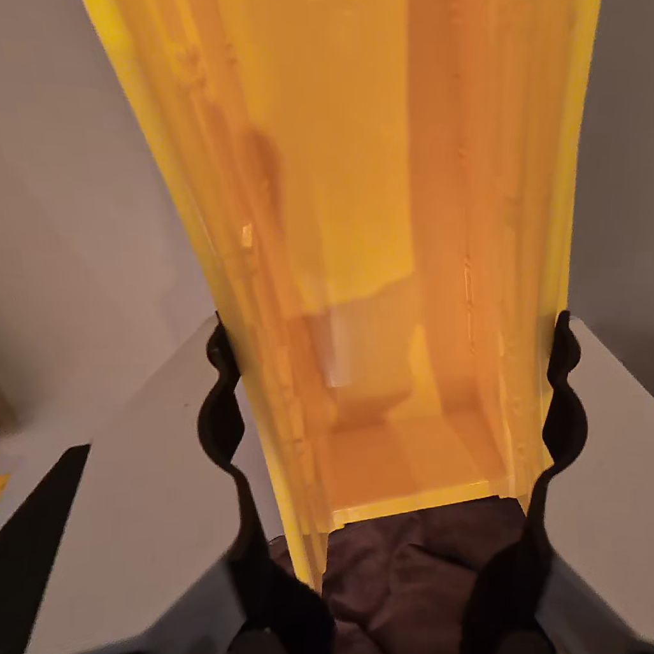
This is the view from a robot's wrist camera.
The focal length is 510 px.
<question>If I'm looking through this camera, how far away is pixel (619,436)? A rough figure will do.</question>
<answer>The range from the camera to pixel (619,436) is 0.08 m.</answer>
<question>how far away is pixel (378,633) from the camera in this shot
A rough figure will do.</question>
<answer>Pixel (378,633) has a depth from the camera of 0.51 m.</answer>
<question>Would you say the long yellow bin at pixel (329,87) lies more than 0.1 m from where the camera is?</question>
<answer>yes</answer>
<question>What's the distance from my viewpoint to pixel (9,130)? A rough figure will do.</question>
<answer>From the lens, pixel (9,130) is about 0.27 m away.</answer>
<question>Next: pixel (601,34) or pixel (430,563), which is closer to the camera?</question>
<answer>Out of pixel (601,34) and pixel (430,563), closest to the camera is pixel (601,34).</answer>
